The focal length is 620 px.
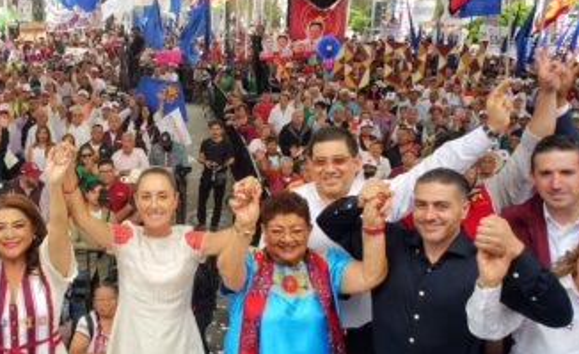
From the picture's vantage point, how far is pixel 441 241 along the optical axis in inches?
106

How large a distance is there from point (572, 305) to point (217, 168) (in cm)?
590

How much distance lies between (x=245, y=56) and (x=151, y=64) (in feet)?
38.5

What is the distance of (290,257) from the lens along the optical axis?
8.93ft

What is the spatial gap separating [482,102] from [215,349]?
919 cm

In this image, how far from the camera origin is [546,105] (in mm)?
3408

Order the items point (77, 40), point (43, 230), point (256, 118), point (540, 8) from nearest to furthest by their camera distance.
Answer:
point (43, 230) < point (256, 118) < point (540, 8) < point (77, 40)

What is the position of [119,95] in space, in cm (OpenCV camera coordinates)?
(-445, -216, 1581)

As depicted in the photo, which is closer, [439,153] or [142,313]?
[142,313]

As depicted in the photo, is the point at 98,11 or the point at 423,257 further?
the point at 98,11

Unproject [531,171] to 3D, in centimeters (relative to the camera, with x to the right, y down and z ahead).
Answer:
(112, -2, 338)

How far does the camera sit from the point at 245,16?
40.5 m

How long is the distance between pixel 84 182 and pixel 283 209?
4.39m

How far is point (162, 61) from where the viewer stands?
11.0 m

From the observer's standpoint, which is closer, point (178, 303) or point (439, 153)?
point (178, 303)

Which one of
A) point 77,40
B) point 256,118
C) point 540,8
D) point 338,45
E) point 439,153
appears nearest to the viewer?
point 439,153

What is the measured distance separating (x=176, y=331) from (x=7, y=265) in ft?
2.65

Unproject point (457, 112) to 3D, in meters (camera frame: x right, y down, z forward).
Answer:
(2.63, -1.04, 11.40)

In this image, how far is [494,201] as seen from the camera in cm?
381

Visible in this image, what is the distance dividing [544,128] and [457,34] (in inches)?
826

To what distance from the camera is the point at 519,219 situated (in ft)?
10.6

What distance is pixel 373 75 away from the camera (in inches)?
668

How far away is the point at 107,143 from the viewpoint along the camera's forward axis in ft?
27.1
